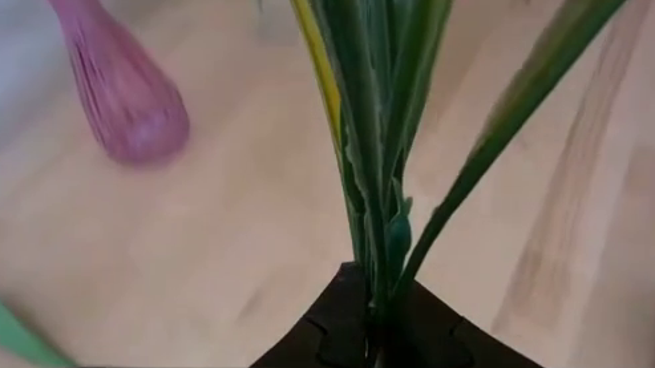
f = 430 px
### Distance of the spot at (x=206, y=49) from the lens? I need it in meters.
about 0.390 m

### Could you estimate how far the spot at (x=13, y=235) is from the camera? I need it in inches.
about 11.4 in

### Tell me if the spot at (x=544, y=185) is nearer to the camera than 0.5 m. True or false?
true

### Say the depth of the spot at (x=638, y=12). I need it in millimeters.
about 450 mm

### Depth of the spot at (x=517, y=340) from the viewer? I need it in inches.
about 10.8 in

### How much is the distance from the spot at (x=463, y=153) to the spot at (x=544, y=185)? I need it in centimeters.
about 6.5 cm

